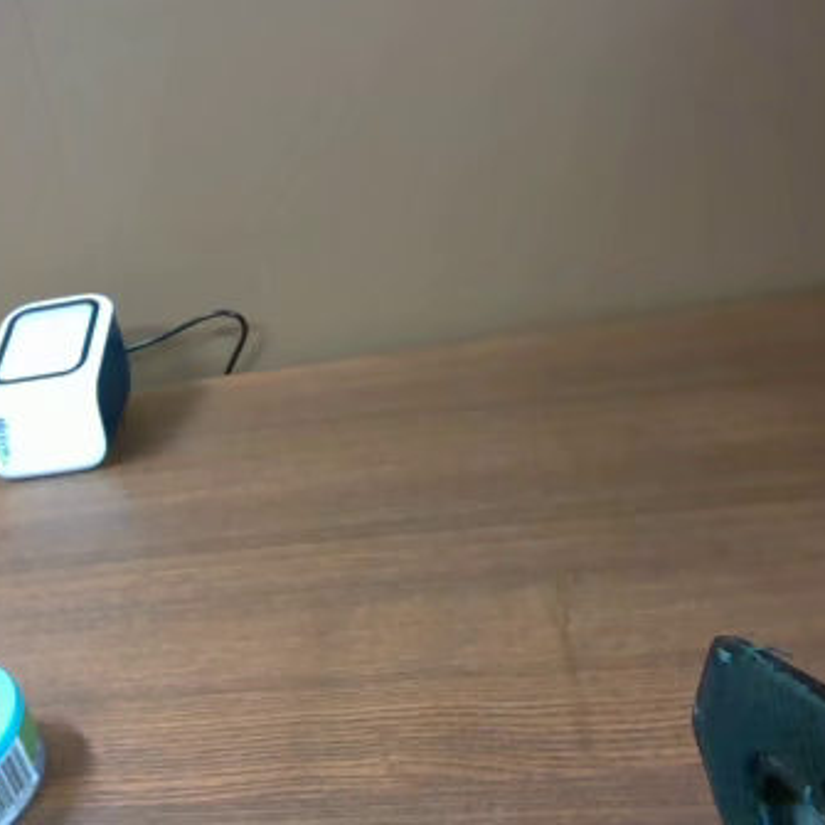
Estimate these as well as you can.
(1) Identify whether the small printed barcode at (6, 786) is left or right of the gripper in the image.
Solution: That's left.
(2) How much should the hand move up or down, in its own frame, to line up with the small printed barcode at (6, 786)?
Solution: Shift 188 mm down.
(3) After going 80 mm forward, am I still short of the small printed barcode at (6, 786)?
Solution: yep
